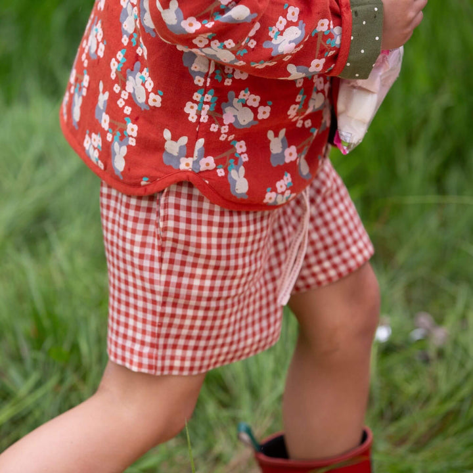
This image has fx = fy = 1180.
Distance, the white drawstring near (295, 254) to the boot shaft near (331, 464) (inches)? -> About 9.1 inches
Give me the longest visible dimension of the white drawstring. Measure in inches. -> About 4.2 inches
